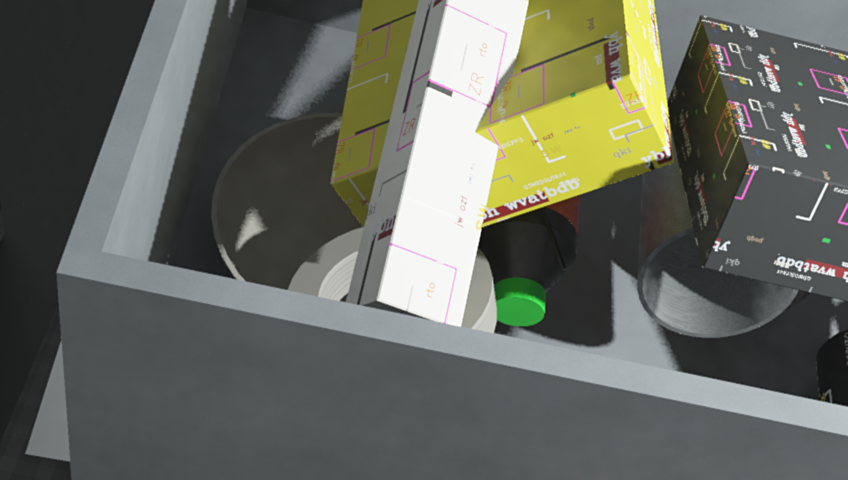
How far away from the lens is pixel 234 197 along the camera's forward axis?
2.443 feet

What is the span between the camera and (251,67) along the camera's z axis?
0.846m

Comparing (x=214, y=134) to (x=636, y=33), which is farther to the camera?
(x=214, y=134)

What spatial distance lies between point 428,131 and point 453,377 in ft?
0.430

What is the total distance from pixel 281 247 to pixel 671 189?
0.238 m

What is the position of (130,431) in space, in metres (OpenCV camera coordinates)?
(-0.137, 0.089, 0.572)

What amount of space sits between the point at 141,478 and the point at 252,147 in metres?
0.227

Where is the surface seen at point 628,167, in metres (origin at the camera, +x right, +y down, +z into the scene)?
(0.099, -0.035, 0.597)

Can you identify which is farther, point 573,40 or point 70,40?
point 70,40

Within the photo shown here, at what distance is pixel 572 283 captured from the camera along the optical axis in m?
0.793

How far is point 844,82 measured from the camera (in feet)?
2.191

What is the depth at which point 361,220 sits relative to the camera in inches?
24.90

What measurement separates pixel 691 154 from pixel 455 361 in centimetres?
22.9

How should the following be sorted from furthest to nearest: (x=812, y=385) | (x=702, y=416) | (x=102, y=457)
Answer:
(x=812, y=385), (x=102, y=457), (x=702, y=416)

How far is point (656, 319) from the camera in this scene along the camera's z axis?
0.697 m

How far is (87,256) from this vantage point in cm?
47.9

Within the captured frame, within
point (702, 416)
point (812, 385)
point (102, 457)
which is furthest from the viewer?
point (812, 385)

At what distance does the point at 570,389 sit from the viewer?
49.8 centimetres

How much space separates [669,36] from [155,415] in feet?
1.547

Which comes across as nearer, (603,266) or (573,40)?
(573,40)

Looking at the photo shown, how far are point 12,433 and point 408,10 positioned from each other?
1.049 ft

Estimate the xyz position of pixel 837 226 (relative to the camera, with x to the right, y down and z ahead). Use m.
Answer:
(0.192, -0.006, 0.572)

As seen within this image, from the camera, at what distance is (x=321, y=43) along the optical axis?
2.861 feet
